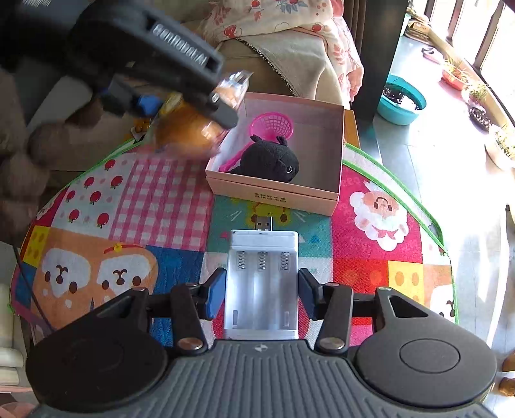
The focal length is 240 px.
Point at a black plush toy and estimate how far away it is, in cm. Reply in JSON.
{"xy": [270, 161], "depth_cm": 34.8}
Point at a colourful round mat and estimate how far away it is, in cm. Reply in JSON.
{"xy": [129, 206], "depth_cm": 40.7}
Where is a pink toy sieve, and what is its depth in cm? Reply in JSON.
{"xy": [274, 125], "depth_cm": 43.9}
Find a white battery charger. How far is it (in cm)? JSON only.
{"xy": [262, 283], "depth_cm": 12.2}
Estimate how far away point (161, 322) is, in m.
0.317
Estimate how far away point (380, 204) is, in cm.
38.4
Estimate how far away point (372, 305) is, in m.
0.082
